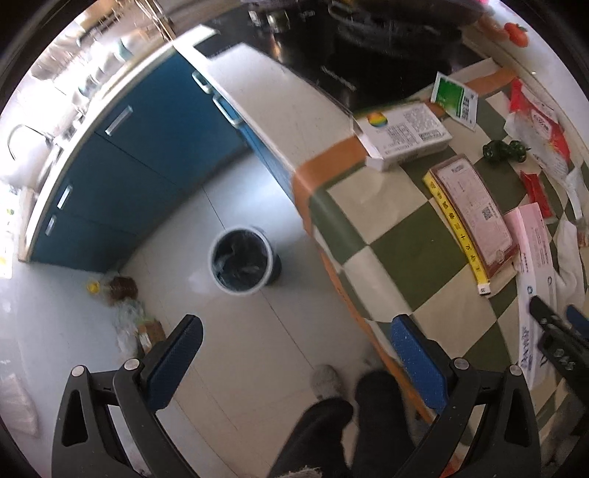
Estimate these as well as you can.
1. Answer this for the image: the surface at column 252, row 91 closer to the camera than the surface at column 287, row 382? Return a boolean.
True
2. Report the depth value at the surface at column 270, row 207.
1.12 m
3. what is distance of the surface at column 378, row 178 to the camera
0.20 m
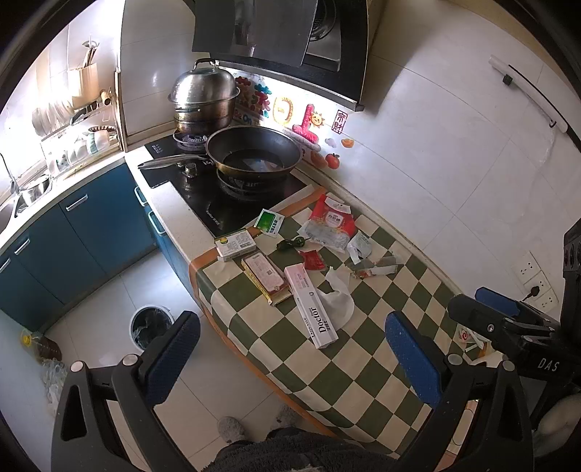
4. Answer this for the image: the surface at column 411, row 81 closer to the camera than the surface at column 180, row 225? Return a boolean.
True
5. Report the depth value at the surface at column 293, row 351.
0.42 m
6. what is distance of the surface at column 453, row 227 to the camera
0.51 m
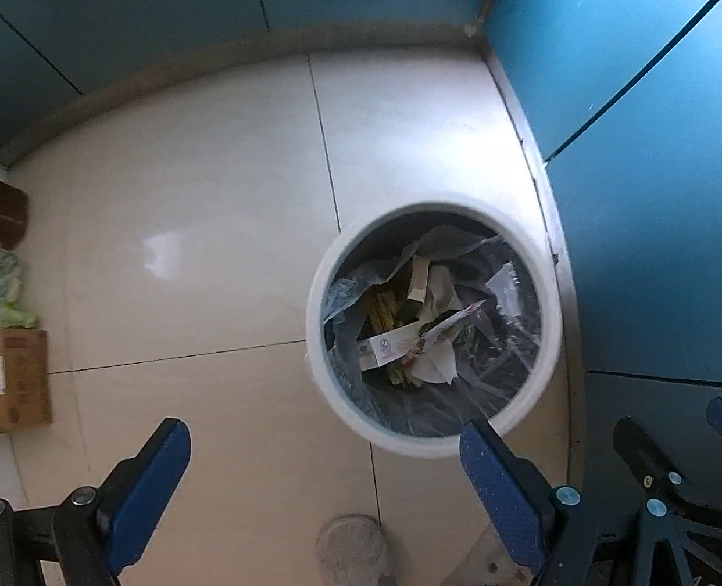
7. Answer this for the image: the surface at column 561, row 192 closer to the camera than the surface at column 53, row 241? Return a boolean.
True
8. Report the depth value at the surface at column 406, row 480.
0.57 m
9. what is distance of the surface at column 260, row 579 to the camera
0.52 m
